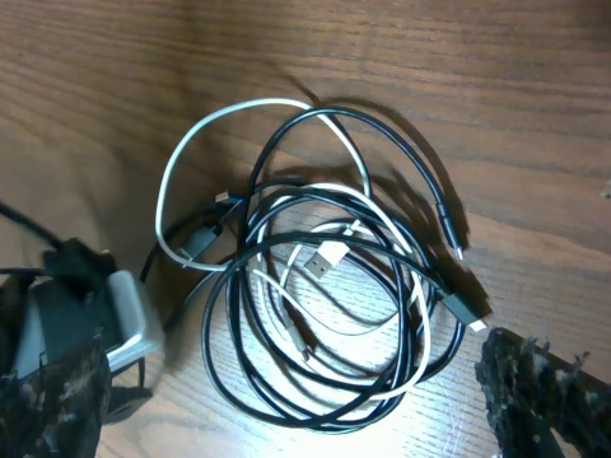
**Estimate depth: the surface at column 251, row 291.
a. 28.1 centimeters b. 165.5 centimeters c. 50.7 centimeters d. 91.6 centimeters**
a.

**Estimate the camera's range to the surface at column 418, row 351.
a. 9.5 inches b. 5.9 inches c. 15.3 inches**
a.

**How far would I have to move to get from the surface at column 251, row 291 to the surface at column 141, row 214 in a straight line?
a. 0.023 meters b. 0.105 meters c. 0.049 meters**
b.

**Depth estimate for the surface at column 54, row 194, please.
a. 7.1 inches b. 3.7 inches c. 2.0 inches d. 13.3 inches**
d.

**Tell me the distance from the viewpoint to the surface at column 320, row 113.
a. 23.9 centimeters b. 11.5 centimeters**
a.

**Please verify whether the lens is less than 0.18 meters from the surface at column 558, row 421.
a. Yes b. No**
a.

